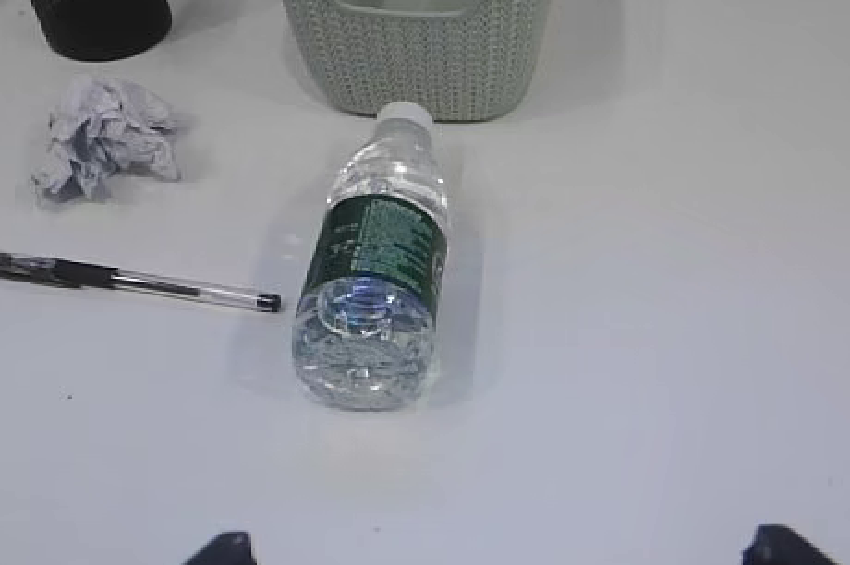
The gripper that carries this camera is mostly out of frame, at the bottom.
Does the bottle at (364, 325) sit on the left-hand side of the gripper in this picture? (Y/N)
Y
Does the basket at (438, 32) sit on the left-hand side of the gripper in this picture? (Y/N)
Y
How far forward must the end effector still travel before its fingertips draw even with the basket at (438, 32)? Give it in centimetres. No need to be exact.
41 cm
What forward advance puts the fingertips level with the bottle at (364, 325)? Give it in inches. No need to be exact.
10 in
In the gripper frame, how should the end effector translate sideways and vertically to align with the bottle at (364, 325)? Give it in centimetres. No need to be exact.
left by 5 cm, down by 7 cm
